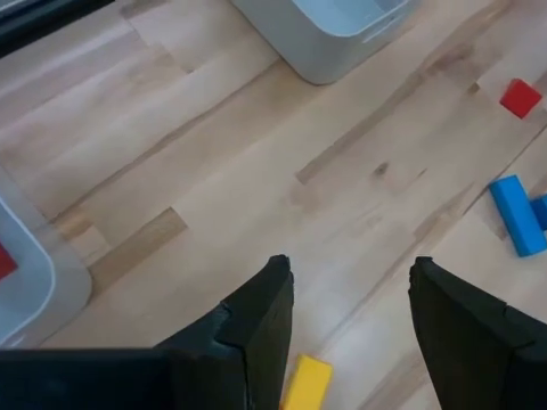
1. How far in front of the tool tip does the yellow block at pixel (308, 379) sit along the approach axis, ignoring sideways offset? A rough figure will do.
12 centimeters.
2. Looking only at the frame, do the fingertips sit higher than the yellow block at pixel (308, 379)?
Yes.
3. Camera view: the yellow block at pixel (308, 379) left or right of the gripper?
Left.
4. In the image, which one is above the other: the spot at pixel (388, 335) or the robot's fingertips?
The robot's fingertips.
